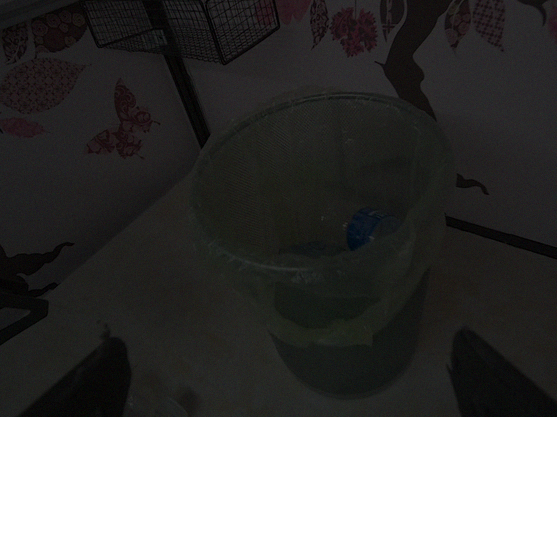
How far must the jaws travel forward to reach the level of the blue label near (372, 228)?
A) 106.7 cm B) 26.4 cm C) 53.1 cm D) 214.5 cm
B
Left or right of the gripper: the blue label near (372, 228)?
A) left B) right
B
